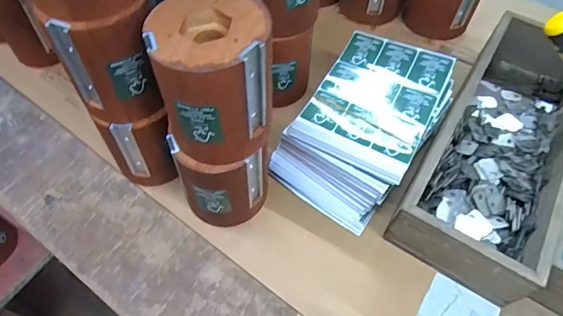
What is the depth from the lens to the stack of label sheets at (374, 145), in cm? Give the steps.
Edge pixels: (416, 46), (311, 206)
Actual size across the view ≈ 18.7 cm
Apparent size = √((416 - 311)² + (206 - 46)²) = 191 px
Focal length ≈ 410 px
Distance from the camera = focal length × actual size / apparent size = 410 × 18.7 / 191 = 40.1 cm
